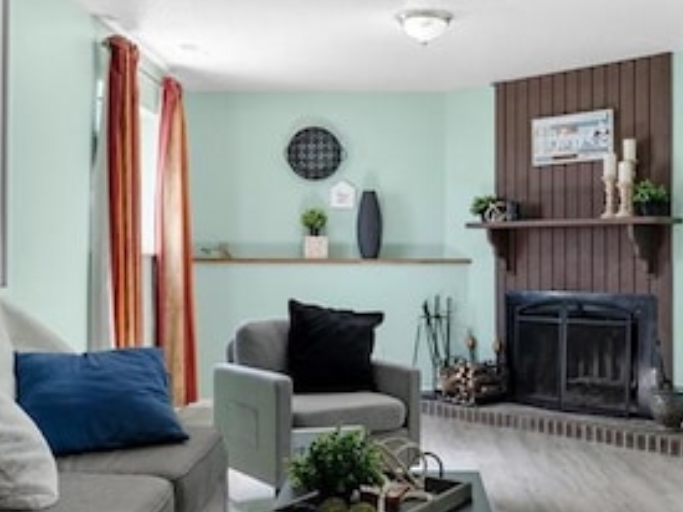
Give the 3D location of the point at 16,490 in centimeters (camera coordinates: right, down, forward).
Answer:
(-75, 55, 217)

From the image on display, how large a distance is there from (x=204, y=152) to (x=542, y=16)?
3102 millimetres

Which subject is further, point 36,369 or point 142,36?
point 142,36

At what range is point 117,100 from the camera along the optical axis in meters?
4.99

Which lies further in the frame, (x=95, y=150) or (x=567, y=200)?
(x=567, y=200)

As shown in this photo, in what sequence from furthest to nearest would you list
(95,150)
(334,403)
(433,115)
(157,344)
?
(433,115) → (157,344) → (95,150) → (334,403)

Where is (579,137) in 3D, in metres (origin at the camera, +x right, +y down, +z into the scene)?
(1.60, -0.79, 6.03)

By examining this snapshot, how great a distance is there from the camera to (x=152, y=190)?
6.20m

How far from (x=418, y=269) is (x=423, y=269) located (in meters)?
0.04

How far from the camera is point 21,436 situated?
2214mm

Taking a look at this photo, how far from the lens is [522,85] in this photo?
6415 mm

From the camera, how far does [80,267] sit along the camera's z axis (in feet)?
15.6

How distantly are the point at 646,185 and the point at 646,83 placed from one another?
0.69m

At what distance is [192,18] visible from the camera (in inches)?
194

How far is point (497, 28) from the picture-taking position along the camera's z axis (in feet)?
16.7

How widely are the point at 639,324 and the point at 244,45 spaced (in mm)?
3004

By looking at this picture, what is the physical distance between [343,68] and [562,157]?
159 centimetres

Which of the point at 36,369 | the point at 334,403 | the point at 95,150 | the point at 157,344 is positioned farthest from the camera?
the point at 157,344

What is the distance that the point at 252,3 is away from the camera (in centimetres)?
465

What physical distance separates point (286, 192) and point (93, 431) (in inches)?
170

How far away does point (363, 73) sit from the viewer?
6.32 m

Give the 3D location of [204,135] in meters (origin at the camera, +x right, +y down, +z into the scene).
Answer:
(-1.02, -0.91, 7.05)

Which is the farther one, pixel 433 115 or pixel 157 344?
pixel 433 115
